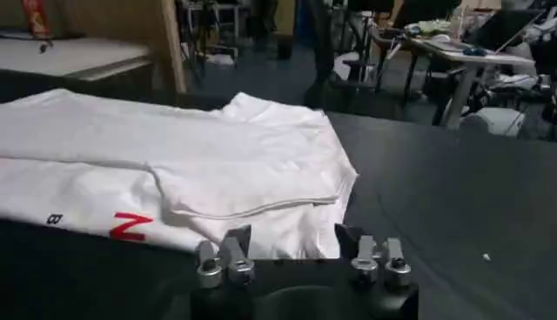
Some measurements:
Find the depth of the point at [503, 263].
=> Estimated at 25.3 cm.
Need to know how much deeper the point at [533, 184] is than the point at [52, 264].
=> 14.6 cm farther.
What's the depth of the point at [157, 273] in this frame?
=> About 22.6 cm.
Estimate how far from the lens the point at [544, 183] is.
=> Estimated at 37.8 cm.
